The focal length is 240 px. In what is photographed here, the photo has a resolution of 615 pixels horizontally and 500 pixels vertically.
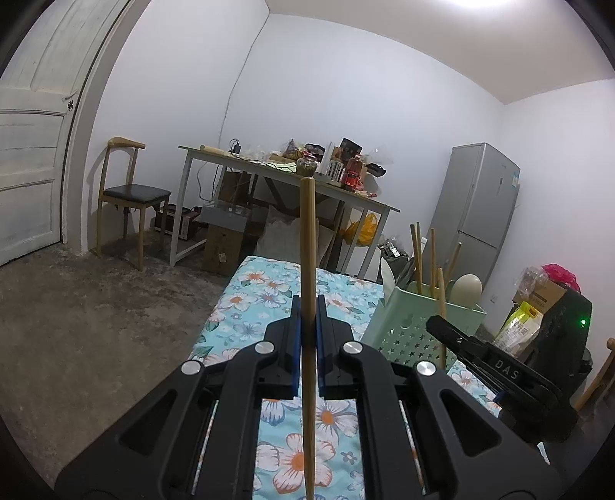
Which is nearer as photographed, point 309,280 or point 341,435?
point 309,280

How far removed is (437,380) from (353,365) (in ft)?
0.099

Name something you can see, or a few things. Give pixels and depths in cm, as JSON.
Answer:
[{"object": "basket", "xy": [404, 327], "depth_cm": 28.8}, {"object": "wooden chopstick", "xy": [308, 269], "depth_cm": 10.2}]

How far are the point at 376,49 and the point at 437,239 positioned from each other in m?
2.254

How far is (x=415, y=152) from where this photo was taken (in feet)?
7.204

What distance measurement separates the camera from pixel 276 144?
7.426 feet

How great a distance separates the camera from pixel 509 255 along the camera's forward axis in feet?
5.662

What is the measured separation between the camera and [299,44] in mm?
1966

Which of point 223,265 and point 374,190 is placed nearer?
point 223,265

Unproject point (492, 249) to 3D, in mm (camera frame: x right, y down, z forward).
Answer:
(1796, 41, 1800)

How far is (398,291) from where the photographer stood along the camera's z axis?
277 millimetres

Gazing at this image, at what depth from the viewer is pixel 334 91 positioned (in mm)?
2100

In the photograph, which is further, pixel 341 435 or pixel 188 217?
pixel 188 217

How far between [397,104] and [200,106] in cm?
198.3

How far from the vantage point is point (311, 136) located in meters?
2.227

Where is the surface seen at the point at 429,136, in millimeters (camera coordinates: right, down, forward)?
(1311, -1175, 2137)

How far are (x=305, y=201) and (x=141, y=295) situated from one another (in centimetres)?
118.8

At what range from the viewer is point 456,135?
6.890 ft
